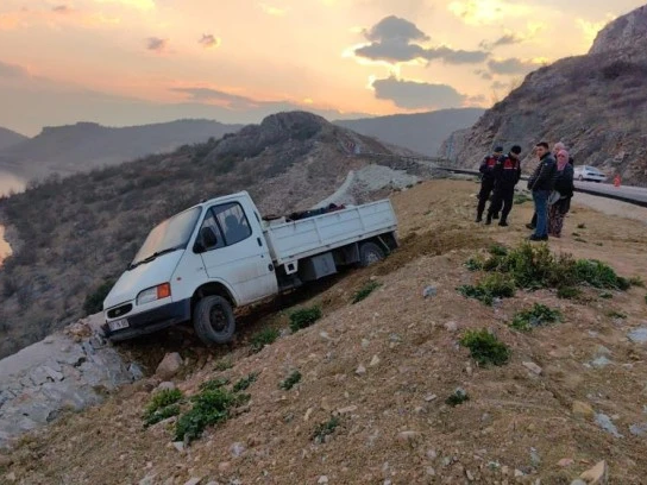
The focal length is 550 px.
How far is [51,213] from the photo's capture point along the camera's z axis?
46881mm

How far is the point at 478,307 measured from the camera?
21.5 feet

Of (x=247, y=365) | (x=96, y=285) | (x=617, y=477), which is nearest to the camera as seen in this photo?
(x=617, y=477)

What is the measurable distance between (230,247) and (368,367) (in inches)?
165

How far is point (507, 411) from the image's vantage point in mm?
4300

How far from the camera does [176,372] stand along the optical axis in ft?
27.2

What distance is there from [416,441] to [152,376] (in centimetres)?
561

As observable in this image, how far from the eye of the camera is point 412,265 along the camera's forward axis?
9.25 meters

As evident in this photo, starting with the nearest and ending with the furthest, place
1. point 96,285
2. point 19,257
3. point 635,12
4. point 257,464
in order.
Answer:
point 257,464
point 96,285
point 19,257
point 635,12

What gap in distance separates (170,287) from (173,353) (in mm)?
1311

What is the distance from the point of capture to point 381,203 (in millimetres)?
11621

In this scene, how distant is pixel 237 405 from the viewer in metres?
5.75

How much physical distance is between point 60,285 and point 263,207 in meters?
13.8

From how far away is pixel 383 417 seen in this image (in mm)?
4502

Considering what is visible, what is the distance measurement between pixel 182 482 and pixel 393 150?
70.7 meters

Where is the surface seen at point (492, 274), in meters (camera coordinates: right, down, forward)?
(2.38, 0.44, 7.77)

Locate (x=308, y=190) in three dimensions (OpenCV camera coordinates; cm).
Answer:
(-106, -364, 3833)

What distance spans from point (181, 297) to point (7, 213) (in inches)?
2051

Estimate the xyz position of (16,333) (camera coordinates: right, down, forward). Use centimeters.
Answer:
(-1293, 382, 2253)

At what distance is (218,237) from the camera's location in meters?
8.93

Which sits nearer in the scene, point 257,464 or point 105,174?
point 257,464

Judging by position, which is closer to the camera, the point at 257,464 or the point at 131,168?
the point at 257,464

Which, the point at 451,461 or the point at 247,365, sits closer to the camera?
the point at 451,461
